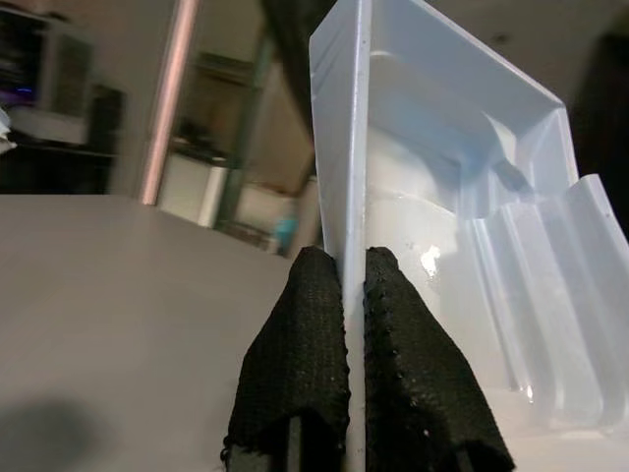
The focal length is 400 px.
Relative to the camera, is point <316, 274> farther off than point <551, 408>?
Nope.
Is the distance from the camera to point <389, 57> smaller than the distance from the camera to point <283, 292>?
Nope.
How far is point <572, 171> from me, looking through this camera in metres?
0.174
